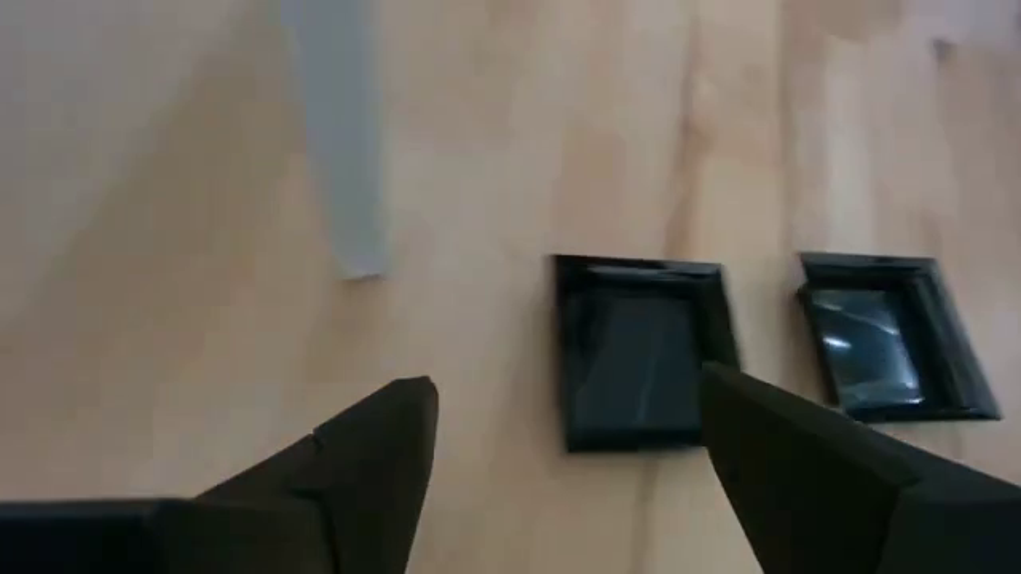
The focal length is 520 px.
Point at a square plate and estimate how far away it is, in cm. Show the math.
Location: (643, 310)
Endpoints: (644, 261), (653, 447)
Apparent size = sqrt((653 - 644)**2 + (447 - 261)**2) = 186 px
Actual size ~ 6.2 cm
Depth = focal length * actual size / apparent size = 520 * 6.2 / 186 = 17.3 cm
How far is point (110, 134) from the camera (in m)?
0.170
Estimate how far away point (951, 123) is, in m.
0.262
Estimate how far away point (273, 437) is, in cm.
14.5
